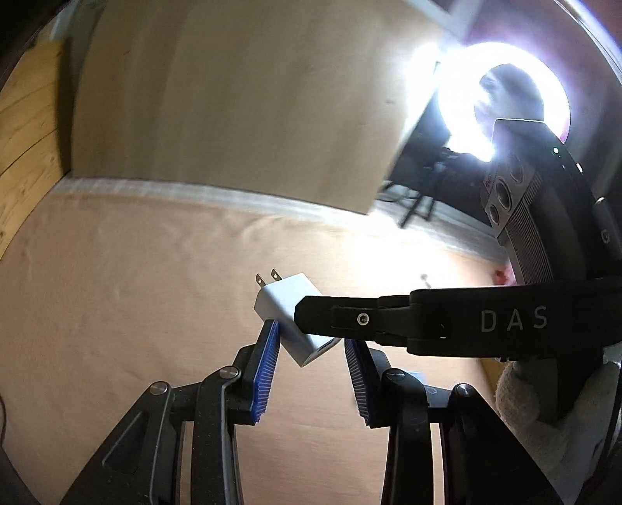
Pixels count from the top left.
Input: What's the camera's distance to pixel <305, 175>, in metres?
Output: ~0.390 m
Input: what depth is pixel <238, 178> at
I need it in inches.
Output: ~14.3 in
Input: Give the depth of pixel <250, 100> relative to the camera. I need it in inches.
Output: ~11.4 in
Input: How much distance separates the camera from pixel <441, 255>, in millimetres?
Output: ~470 mm
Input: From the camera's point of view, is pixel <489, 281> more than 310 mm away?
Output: Yes
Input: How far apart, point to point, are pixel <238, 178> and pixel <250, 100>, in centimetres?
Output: ~13.1 cm
